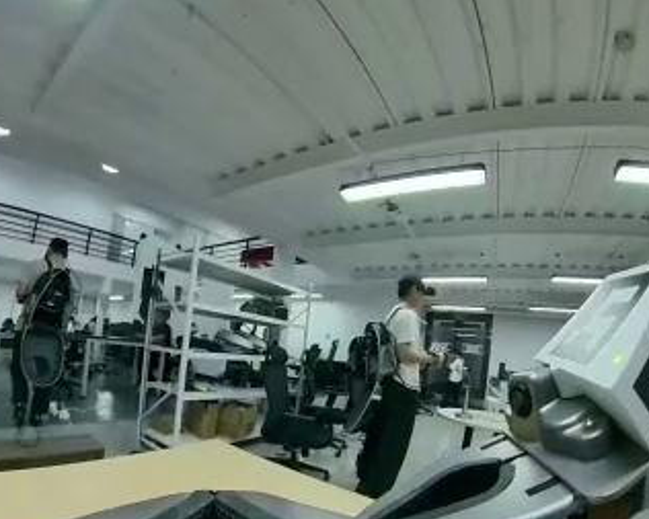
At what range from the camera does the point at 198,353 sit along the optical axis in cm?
221.0

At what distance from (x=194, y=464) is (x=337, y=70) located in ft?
7.337

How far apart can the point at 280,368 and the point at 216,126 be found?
2074 millimetres

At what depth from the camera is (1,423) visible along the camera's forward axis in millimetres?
1212

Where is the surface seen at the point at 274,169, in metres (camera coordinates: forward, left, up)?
(2.914, 0.427, 0.835)

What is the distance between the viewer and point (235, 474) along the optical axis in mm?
721

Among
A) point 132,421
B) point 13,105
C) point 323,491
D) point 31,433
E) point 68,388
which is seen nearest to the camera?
point 323,491

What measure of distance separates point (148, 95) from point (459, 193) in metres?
2.951

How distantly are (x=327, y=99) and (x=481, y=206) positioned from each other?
7.199ft

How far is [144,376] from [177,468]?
6.399ft

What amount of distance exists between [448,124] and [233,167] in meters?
1.866

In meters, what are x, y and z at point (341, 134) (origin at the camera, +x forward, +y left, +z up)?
(2.606, -0.168, 0.994)

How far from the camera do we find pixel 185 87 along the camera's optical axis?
197.4cm

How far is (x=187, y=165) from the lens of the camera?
2909 millimetres

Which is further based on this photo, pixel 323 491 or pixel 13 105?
pixel 13 105

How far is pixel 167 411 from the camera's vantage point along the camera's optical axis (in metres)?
2.489

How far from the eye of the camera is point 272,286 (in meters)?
3.387

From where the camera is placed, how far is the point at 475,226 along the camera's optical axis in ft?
12.811

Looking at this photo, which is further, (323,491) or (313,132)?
(313,132)

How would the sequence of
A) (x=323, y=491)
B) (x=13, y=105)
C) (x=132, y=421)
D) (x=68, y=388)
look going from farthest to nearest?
(x=68, y=388) > (x=132, y=421) > (x=13, y=105) > (x=323, y=491)

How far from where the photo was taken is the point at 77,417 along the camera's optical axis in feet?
5.955

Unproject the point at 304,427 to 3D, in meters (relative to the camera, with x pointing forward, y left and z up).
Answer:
(2.197, 0.087, -1.273)
